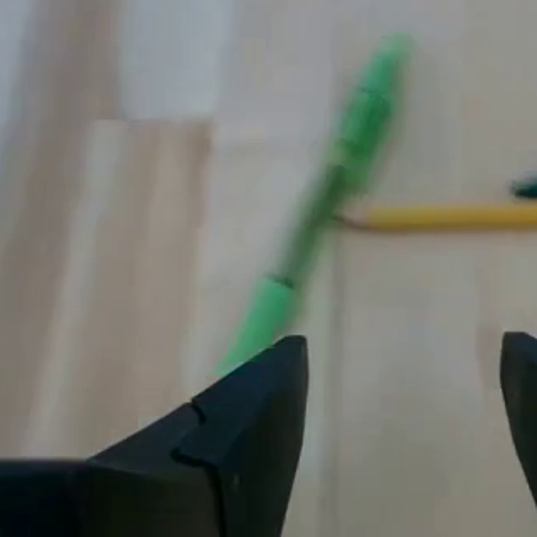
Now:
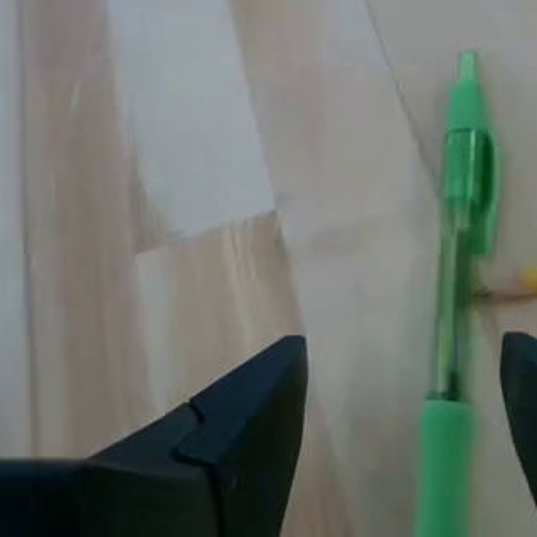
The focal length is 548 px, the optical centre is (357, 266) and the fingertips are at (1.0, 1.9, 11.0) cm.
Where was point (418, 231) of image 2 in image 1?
[315, 158]
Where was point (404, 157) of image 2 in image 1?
[326, 97]
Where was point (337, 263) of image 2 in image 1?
[244, 168]
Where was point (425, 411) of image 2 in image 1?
[261, 283]
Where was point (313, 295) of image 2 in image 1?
[218, 188]
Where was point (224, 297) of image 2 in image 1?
[151, 173]
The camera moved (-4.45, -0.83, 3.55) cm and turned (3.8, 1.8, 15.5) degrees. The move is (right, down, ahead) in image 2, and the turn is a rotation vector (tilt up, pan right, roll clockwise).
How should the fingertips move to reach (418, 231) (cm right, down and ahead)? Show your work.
Same point in image 1: (315, 158)
Lens distortion: small
Corrected for the turn = (315, 158) rotated by (-3.8, -1.8, -15.5) degrees = (276, 212)
Shift in x = 276 - 418 = -142 px
Pixels from centre = 276 - 357 = -81 px
Depth = (focal length * move right - pixels from centre * move ahead) / shift = (548 * (-4.45) - (-81) * 3.55) / (-142) = (-2438.6 - (-287.55)) / (-142) = -2151.05 / (-142) = 15.1 cm
Right of the camera = (x - centre x) * depth / focal length = (418 - 357) * 15.1 / 548 = 1.7 cm
Down from the camera = (y - centre y) * depth / focal length = (231 - 266) * 15.1 / 548 = -1.0 cm
From the fingertips = (right, down, depth) - fingertips = (1.7, -1.0, 15.1) - (1.0, 1.9, 11.0) = (0.7, -2.9, 4.1) cm
Between the fingers? no
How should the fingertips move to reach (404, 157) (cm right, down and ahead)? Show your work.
Same point in image 1: (326, 97)
Lens distortion: small
Corrected for the turn = (326, 97) rotated by (-3.8, -1.8, -15.5) degrees = (271, 152)
Shift in x = 271 - 404 = -133 px
Pixels from centre = 271 - 357 = -86 px
Depth = (focal length * move right - pixels from centre * move ahead) / shift = (548 * (-4.45) - (-86) * 3.55) / (-133) = (-2438.6 - (-305.3)) / (-133) = -2133.3 / (-133) = 16.0 cm
Right of the camera = (x - centre x) * depth / focal length = (404 - 357) * 16.0 / 548 = 1.4 cm
Down from the camera = (y - centre y) * depth / focal length = (157 - 266) * 16.0 / 548 = -3.2 cm
From the fingertips = (right, down, depth) - fingertips = (1.4, -3.2, 16.0) - (1.0, 1.9, 11.0) = (0.4, -5.1, 5.0) cm
Between the fingers? no
